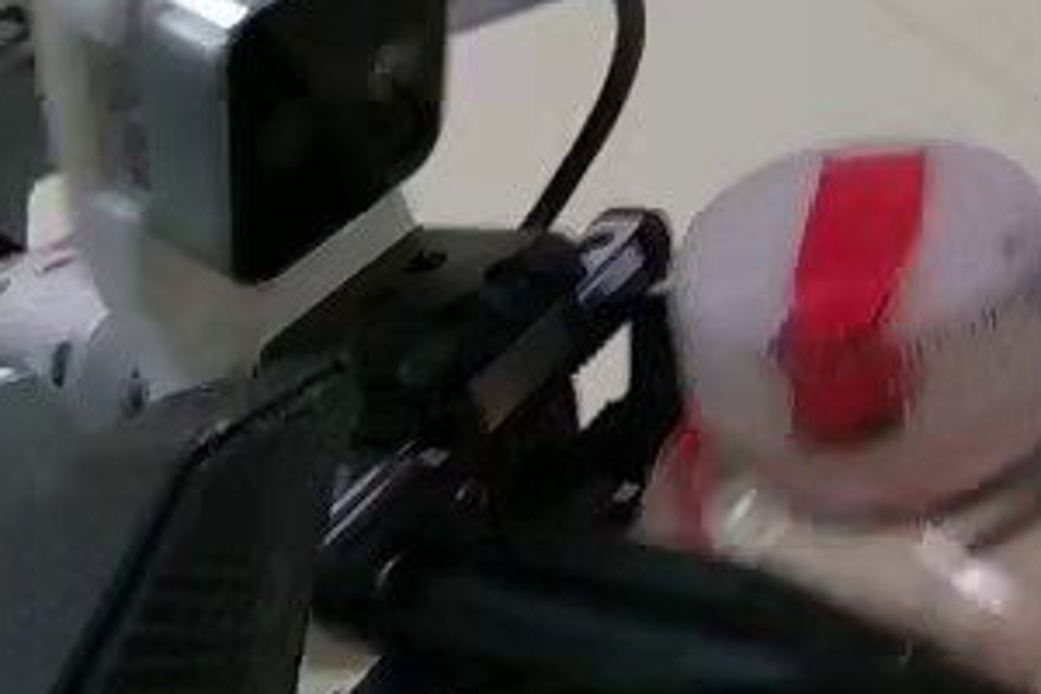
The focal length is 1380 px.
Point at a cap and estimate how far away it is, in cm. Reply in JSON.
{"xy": [865, 300], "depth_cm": 11.7}
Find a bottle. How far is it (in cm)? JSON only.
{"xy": [903, 442], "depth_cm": 12.1}
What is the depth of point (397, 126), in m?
0.19
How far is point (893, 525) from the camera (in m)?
0.13
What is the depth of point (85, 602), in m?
0.07
